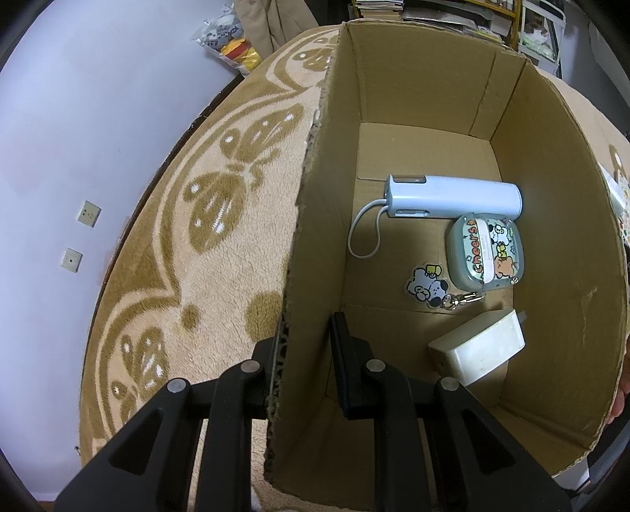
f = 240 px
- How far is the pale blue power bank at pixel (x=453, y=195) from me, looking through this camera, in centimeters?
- 14.0 centimeters
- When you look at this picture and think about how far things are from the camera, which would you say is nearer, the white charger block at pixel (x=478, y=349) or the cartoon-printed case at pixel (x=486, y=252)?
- the white charger block
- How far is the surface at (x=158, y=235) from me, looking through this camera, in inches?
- 9.9 inches
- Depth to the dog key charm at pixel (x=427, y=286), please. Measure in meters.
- 0.152 meters
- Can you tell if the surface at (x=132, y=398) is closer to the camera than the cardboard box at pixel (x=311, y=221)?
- no
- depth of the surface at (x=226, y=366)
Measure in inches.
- 6.8 inches
